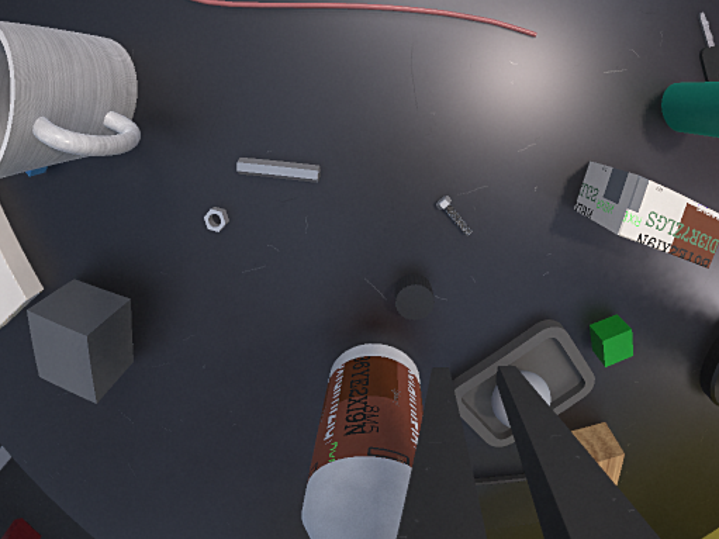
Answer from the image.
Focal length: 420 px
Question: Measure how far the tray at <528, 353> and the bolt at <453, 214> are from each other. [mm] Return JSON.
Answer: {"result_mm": 113}

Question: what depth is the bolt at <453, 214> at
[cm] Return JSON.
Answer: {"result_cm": 23.4}

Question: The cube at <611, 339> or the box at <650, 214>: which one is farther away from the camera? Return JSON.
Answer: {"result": "cube"}

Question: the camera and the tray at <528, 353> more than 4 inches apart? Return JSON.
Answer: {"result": true}

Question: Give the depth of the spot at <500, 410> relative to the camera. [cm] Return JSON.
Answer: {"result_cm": 24.8}

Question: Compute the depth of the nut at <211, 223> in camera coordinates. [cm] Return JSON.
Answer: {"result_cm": 24.8}

